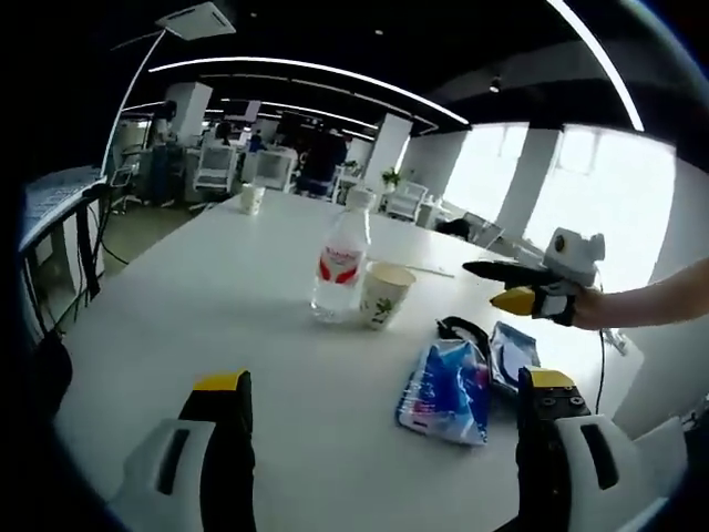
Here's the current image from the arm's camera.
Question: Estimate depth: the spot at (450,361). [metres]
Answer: 0.274 metres

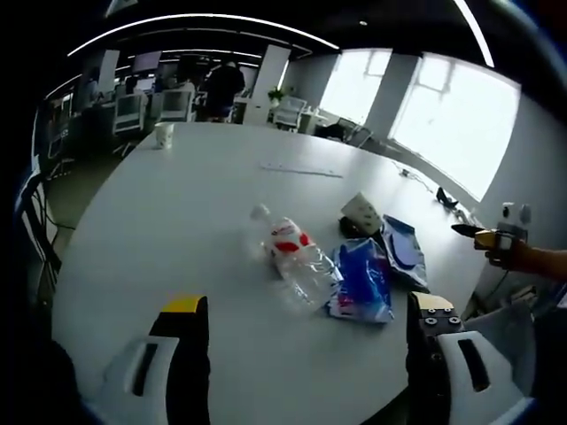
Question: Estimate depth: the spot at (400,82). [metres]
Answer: 2.136 metres

